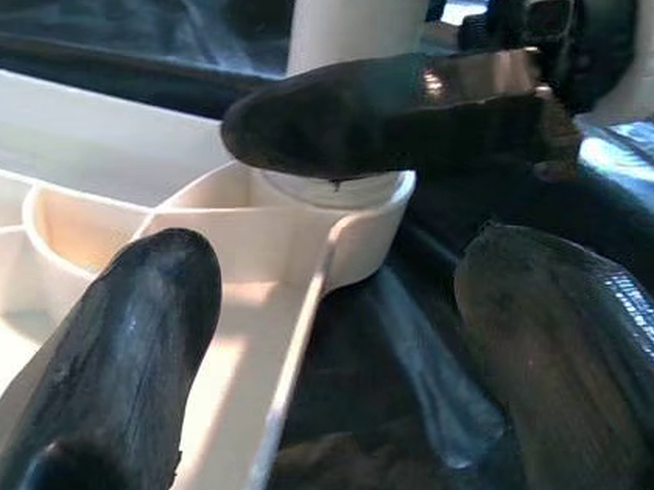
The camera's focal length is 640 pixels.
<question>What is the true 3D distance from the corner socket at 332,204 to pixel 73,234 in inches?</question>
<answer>Measured in 3D, the distance from the corner socket at 332,204 to pixel 73,234 is 2.9 inches.</answer>
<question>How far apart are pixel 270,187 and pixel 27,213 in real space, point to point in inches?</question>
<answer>From pixel 270,187 to pixel 27,213 it is 2.7 inches.</answer>
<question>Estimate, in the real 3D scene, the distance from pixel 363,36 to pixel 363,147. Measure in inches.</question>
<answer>The actual distance between pixel 363,36 and pixel 363,147 is close to 1.8 inches.</answer>
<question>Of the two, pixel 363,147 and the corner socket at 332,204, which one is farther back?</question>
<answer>Of pixel 363,147 and the corner socket at 332,204, the one farther from the camera is the corner socket at 332,204.</answer>
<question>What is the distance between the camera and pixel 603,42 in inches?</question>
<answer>The camera sees pixel 603,42 at a depth of 5.9 inches.</answer>
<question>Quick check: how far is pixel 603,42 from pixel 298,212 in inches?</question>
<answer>Taking depth into account, pixel 603,42 and pixel 298,212 are 3.4 inches apart.</answer>
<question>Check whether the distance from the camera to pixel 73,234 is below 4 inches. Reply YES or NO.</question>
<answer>NO.</answer>
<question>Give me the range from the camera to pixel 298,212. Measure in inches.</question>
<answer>Seen from the camera, pixel 298,212 lies at a depth of 7.1 inches.</answer>
